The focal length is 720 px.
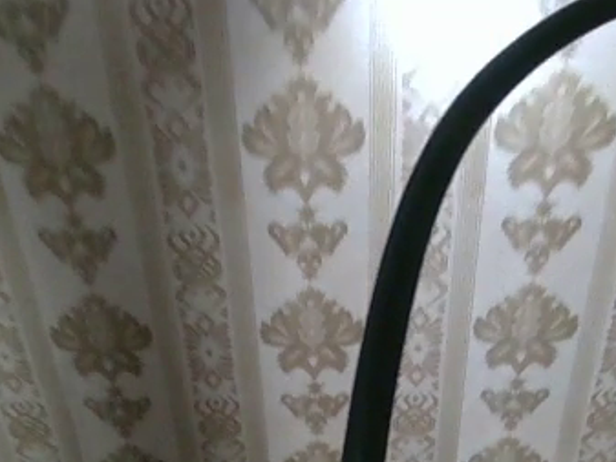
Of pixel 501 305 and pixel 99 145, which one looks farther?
pixel 501 305

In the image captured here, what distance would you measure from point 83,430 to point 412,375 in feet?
0.80

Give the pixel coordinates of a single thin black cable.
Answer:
(388, 311)

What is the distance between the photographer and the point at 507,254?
44.0 centimetres

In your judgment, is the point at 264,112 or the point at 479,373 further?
the point at 479,373

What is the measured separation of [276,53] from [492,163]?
136 mm

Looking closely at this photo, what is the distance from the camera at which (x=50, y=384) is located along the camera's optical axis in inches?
19.49

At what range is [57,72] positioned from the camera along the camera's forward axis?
39.2cm

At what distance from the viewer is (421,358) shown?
47.9cm

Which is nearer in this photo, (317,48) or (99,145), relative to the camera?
(317,48)

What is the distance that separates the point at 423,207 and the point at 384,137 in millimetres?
336

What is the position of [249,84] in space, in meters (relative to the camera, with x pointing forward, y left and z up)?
(0.394, 0.031, 0.078)

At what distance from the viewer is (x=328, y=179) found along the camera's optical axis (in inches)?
16.49

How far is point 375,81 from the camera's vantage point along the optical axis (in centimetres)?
39.2

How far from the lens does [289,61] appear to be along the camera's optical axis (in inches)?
15.25

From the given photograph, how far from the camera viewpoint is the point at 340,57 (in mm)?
386

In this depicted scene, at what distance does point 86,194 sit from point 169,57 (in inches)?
3.87

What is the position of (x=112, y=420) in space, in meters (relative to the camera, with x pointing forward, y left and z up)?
(0.510, 0.142, -0.138)
